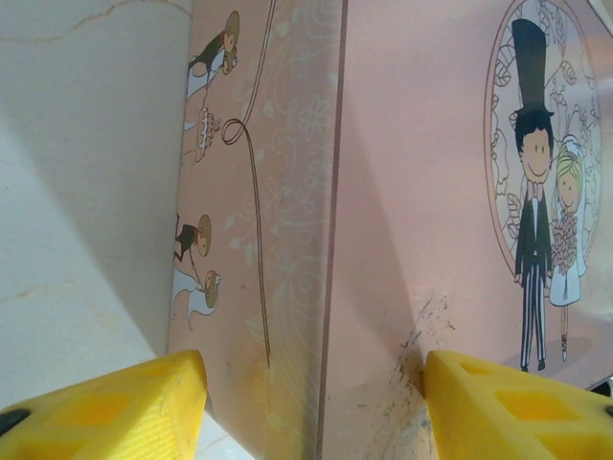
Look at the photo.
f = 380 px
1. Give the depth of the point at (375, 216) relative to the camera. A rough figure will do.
roughly 3 inches
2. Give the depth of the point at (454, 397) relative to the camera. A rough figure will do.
roughly 3 inches
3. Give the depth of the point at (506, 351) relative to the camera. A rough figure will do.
roughly 5 inches
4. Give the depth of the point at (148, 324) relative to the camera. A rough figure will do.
roughly 5 inches
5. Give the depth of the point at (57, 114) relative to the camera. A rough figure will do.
roughly 4 inches
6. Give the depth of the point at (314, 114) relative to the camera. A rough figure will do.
roughly 3 inches
